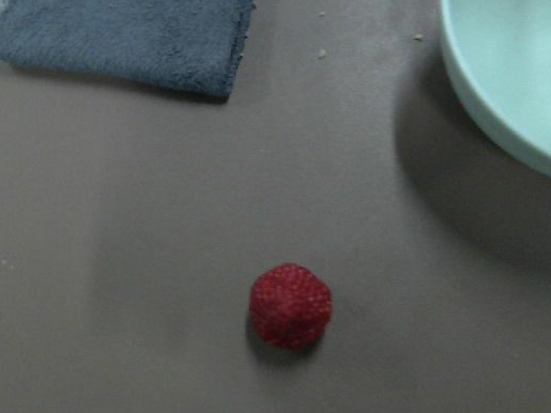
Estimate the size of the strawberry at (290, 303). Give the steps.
True size ≈ 3.1 cm
Edge pixels: (270, 344), (307, 269)
Apparent size = √((307 - 270)² + (344 - 269)²) = 84 px
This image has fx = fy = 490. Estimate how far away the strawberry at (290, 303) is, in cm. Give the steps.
Distance = focal length · true size / apparent size = 490 · 3.1 / 84 = 18.1 cm
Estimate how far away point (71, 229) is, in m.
0.225
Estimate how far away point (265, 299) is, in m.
0.183
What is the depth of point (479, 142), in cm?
22.0
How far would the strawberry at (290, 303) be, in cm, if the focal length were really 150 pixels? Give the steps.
Distance = focal length · true size / apparent size = 150 · 3.1 / 84 = 5.5 cm
